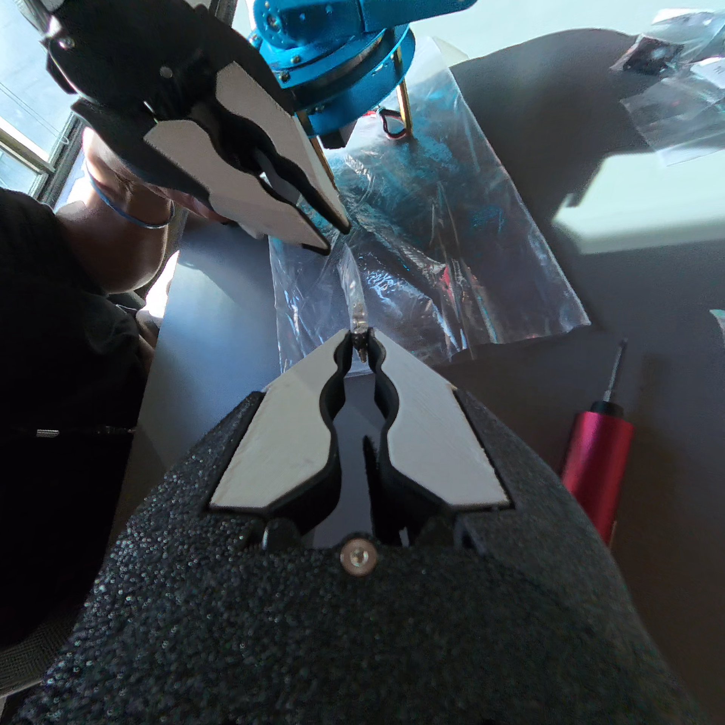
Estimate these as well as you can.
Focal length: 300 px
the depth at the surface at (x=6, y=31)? 1491 mm
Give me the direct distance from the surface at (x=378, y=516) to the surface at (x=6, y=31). 2783 mm
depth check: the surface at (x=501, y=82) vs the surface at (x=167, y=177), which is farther the surface at (x=501, y=82)
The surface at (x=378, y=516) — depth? 150 mm
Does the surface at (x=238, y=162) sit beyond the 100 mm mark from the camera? yes
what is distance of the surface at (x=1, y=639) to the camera 247 mm
